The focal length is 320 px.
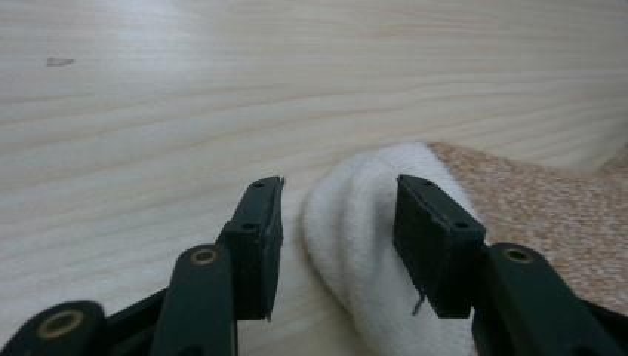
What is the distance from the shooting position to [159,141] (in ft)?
0.40

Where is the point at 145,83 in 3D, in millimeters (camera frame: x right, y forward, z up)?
(-70, 132, 39)

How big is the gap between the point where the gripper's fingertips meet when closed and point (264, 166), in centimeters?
3.8

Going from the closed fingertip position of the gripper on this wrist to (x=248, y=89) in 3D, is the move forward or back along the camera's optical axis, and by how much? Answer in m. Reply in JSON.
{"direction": "forward", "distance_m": 0.035}

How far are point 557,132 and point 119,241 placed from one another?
0.878 feet

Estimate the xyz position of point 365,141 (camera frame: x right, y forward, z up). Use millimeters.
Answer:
(25, 158, 18)

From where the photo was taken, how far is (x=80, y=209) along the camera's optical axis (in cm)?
10.3

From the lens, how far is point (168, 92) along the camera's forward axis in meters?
0.13

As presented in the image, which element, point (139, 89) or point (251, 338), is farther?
point (139, 89)

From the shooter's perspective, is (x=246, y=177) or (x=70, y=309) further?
(x=246, y=177)

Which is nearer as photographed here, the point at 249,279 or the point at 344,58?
the point at 249,279

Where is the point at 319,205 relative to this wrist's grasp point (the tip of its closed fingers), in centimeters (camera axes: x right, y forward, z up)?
(-0.8, 0.1, -0.2)

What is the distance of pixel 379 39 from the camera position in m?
0.20

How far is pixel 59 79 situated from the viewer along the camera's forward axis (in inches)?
4.76

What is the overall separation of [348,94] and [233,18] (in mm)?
72

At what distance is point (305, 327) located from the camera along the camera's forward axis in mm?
109

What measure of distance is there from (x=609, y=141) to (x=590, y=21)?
0.19 metres

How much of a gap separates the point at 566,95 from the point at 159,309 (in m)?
0.31

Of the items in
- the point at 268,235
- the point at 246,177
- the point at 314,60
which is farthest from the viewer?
the point at 314,60

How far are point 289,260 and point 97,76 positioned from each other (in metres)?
0.10

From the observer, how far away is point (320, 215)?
0.11 meters

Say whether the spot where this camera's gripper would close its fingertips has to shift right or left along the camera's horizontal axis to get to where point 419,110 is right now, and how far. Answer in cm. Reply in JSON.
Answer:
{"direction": "right", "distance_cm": 5.1}

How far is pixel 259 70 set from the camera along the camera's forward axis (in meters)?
0.16

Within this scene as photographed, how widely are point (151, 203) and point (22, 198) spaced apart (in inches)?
1.43

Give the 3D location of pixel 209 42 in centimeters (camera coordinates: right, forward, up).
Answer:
(-5.0, 15.4, 6.6)

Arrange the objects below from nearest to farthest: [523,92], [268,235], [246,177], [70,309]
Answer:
1. [70,309]
2. [268,235]
3. [246,177]
4. [523,92]

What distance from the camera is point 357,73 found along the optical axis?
0.592 feet
